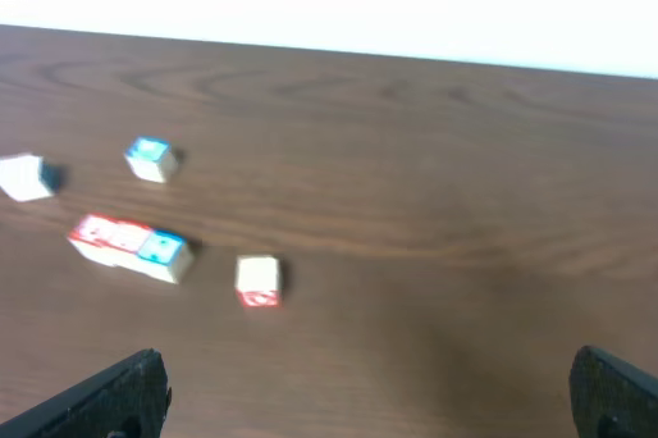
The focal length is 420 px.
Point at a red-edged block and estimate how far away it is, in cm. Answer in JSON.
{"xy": [91, 235], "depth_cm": 35.3}
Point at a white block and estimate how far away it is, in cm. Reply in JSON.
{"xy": [23, 173], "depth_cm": 38.8}
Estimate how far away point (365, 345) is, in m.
0.341
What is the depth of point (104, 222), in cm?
36.1
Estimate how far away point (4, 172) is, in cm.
38.6
